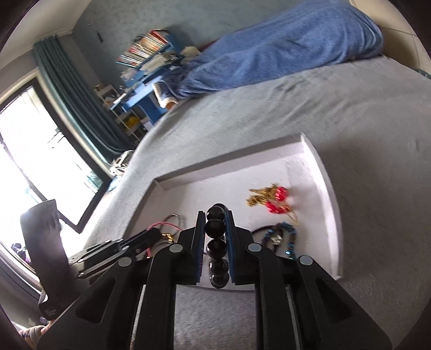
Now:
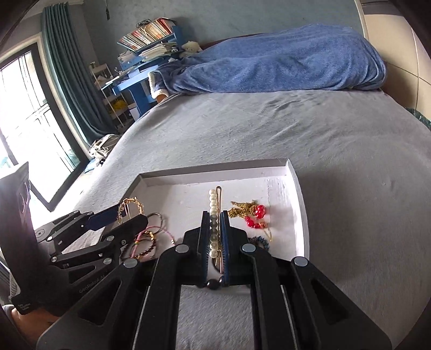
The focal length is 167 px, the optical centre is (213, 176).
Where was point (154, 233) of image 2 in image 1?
[172, 235]
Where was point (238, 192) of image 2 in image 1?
[256, 178]
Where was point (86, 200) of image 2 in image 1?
[107, 213]
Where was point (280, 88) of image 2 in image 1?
[284, 73]
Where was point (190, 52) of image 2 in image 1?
[189, 57]
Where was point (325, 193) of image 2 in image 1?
[349, 164]
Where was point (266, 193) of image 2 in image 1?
[285, 174]
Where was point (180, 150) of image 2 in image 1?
[194, 149]
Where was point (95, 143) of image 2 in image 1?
[114, 162]
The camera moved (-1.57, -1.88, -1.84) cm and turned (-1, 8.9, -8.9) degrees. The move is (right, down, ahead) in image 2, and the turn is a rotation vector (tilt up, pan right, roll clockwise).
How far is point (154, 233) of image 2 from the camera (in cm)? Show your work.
In image 1: (172, 235)
Lens distortion: too large to triangulate
Estimated depth ≈ 24.2 cm
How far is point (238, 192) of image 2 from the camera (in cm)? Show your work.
In image 1: (256, 178)
Lens distortion: small
Without the rotation = (256, 178) rotated by (1, -8.9, 8.9) degrees = (229, 180)
Shift in y = 180 − 192 = -12 px
Pixels from centre = 180 − 176 = 4 px
Depth = (focal length × move down − pixels from centre × move ahead) ÷ shift = (167 × (-1.88) − 4 × (-1.84)) ÷ (-12) = (-313.96 − (-7.36)) ÷ (-12) = -306.6 ÷ (-12) = 25.6 cm
